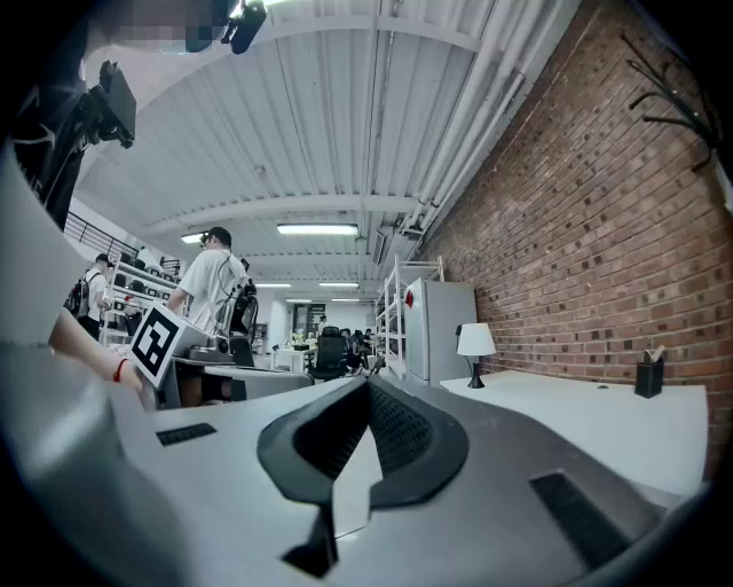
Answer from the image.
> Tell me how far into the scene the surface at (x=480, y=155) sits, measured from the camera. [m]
1.22 metres
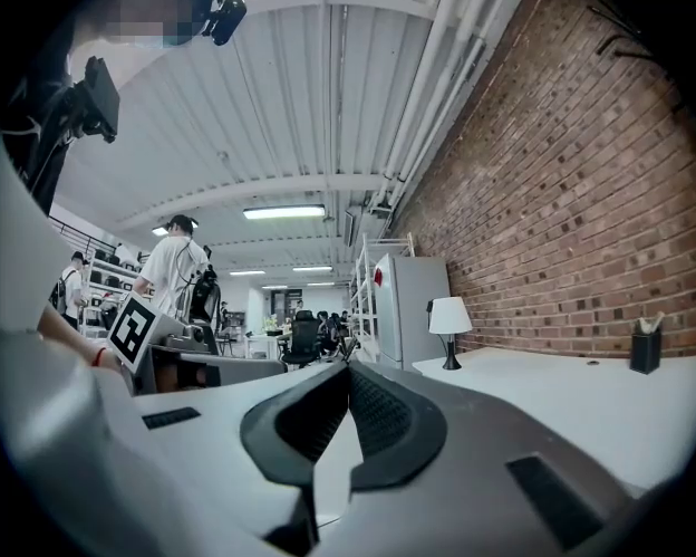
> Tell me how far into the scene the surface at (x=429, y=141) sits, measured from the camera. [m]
1.20 metres
